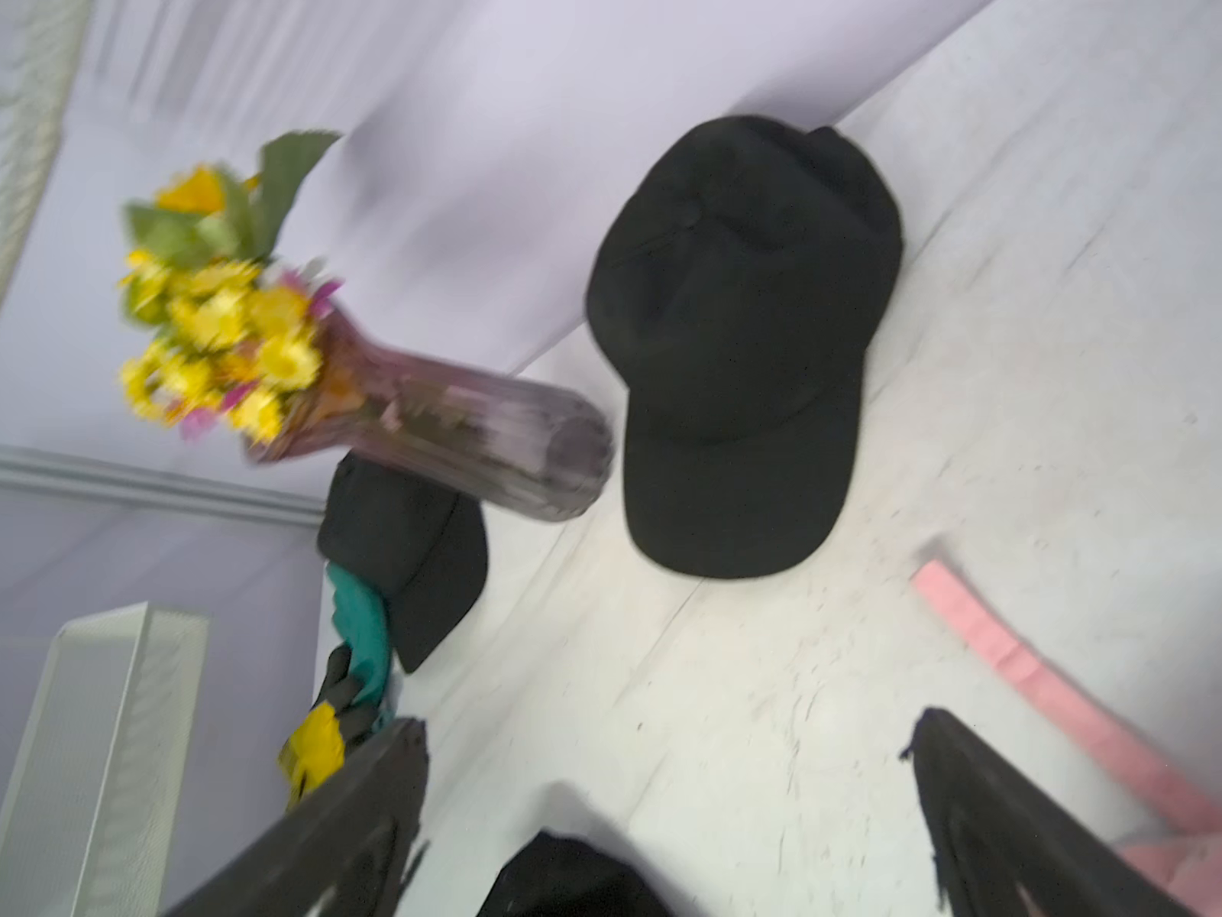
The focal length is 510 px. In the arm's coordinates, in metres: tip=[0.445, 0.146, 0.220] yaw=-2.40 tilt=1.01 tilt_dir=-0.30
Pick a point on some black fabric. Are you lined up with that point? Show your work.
Black fabric: pixel (751, 246)
Going straight down, the gripper lands at: (934, 691)
Error right in the picture ≈ -0.034 m
Error up in the picture ≈ 0.200 m
Picture right, in the arm's axes = (cos(yaw), sin(yaw)) = (cos(-2.40), sin(-2.40)) = (-0.737, -0.675)
Picture up, in the arm's axes = (-sin(yaw), cos(yaw)) = (0.675, -0.737)
Move = error right × picture right + error up × picture up = -0.034 × (-0.737, -0.675) + 0.200 × (0.675, -0.737) = (0.160, -0.124) m
New position = tip + move = (0.445, 0.146) + (0.160, -0.124) = (0.605, 0.022) m
Distance to move = √(0.160² + (-0.124)²) = 0.202 m
Lined up (within 0.02 m)? 0.202 ≥ 0.02, so no
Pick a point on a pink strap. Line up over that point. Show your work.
Pink strap: pixel (1143, 772)
Going straight down, the gripper lands at: (934, 691)
Error right in the picture ≈ 0.070 m
Error up in the picture ≈ -0.023 m
Picture right, in the arm's axes = (cos(yaw), sin(yaw)) = (cos(-2.40), sin(-2.40)) = (-0.737, -0.675)
Picture up, in the arm's axes = (-sin(yaw), cos(yaw)) = (0.675, -0.737)
Move = error right × picture right + error up × picture up = 0.070 × (-0.737, -0.675) + (-0.023) × (0.675, -0.737) = (-0.067, -0.030) m
New position = tip + move = (0.445, 0.146) + (-0.067, -0.030) = (0.378, 0.116) m
Distance to move = √((-0.067)² + (-0.030)²) = 0.073 m
Already lined up (within 0.02 m)? 0.073 ≥ 0.02, so no
